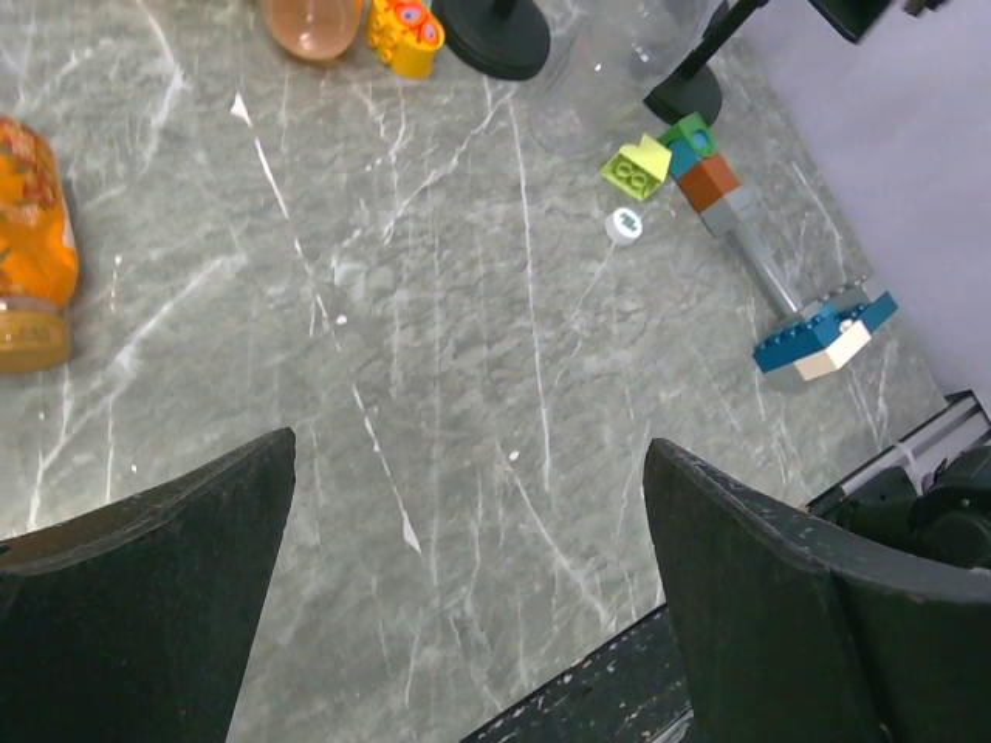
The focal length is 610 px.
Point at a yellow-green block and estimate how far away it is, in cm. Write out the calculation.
Location: (638, 169)
Opposite edges: (621, 188), (660, 144)
Apparent size = √((660 - 621)² + (188 - 144)²) = 59 px
Real size ≈ 4.9 cm
Depth = focal length × real size / apparent size = 610 × 4.9 / 59 = 50.7 cm
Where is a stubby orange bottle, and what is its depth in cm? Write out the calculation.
Location: (39, 262)
Opposite edges: (39, 136), (39, 369)
Apparent size = 369 - 136 = 233 px
Real size ≈ 11.6 cm
Depth = focal length × real size / apparent size = 610 × 11.6 / 233 = 30.4 cm
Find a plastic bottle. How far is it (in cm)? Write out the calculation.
Location: (315, 30)
Opposite edges: (270, 30), (356, 30)
Apparent size = 356 - 270 = 86 px
Real size ≈ 5.7 cm
Depth = focal length × real size / apparent size = 610 × 5.7 / 86 = 40.4 cm
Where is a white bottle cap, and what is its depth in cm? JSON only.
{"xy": [624, 225], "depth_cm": 50.6}
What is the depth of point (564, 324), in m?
0.458
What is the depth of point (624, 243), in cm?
50.9
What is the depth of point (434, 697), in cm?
33.6
